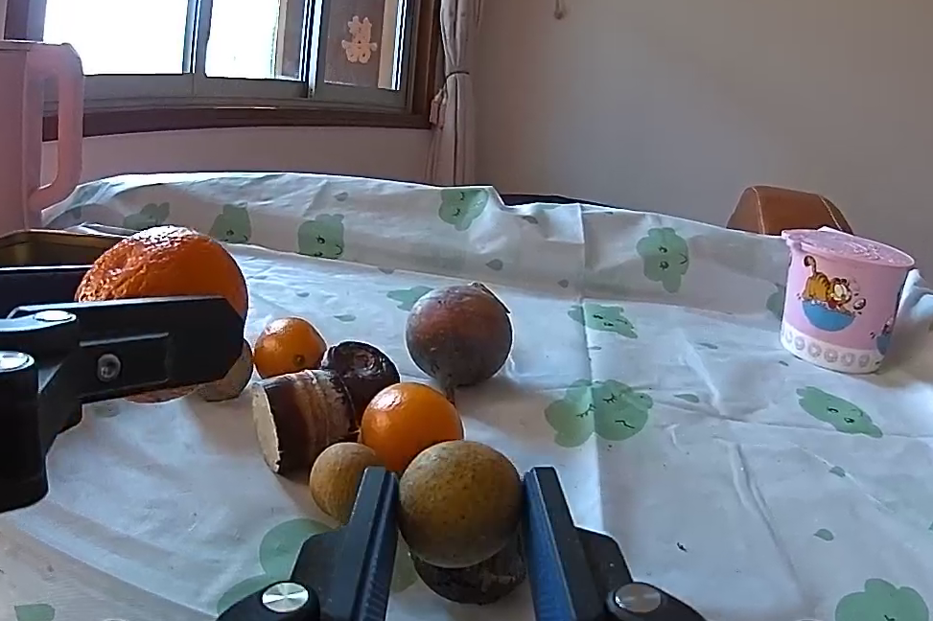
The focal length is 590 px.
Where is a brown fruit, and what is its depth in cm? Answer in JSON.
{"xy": [459, 327], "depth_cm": 26.1}
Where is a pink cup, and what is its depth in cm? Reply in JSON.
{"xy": [843, 280], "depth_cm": 32.4}
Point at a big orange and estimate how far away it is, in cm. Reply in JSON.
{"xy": [167, 258], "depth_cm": 12.2}
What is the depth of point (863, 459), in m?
0.229
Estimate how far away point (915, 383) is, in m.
0.305
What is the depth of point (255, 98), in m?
1.662
